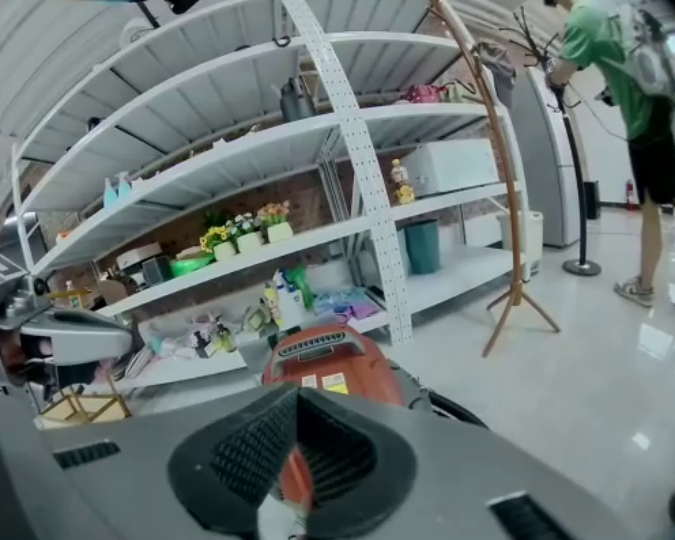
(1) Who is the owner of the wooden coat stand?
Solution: The photo cannot show that.
(2) What depth does the camera see the point seen at [327, 354] at, in cm? Just the number.
Solution: 31.3
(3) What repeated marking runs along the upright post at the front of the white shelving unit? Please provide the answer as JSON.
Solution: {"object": "upright shelving post", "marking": "rows of small holes"}
(4) Say the depth of the surface at [268, 155]. Give it in cm. Just the number.
Solution: 87.0
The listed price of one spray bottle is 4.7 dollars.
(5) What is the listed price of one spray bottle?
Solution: 4.7 dollars
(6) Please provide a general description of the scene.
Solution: The photo shows an indoor space with a glossy pale floor and large white metal shelves holding assorted household items, including potted flowers and bottles. A person in a green top and black shorts stands on the right near two upright stands. Part of the gripper appears in the foreground, with a red object just beyond it.
